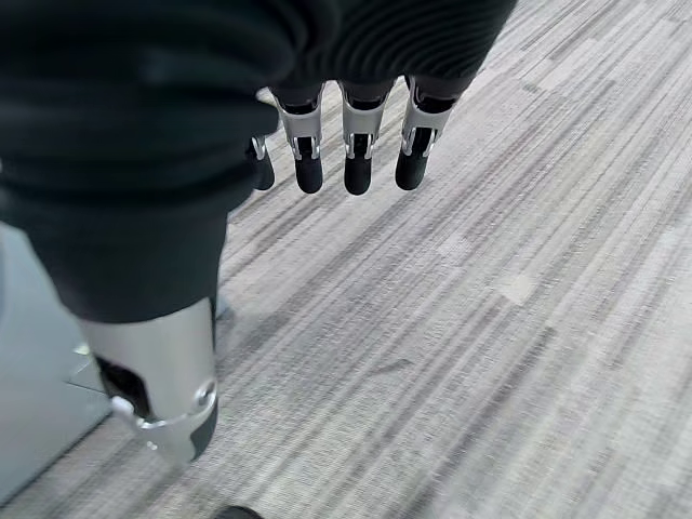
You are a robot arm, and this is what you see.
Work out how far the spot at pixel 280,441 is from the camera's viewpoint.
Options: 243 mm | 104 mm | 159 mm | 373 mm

373 mm

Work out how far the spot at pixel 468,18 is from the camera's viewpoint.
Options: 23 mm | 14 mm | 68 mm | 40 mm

68 mm

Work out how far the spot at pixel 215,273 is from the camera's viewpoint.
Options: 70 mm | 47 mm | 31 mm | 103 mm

70 mm

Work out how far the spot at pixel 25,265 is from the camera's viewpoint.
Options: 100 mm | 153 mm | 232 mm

232 mm

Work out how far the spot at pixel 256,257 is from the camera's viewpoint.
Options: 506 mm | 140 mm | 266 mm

506 mm

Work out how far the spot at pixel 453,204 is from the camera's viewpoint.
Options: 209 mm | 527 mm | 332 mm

527 mm

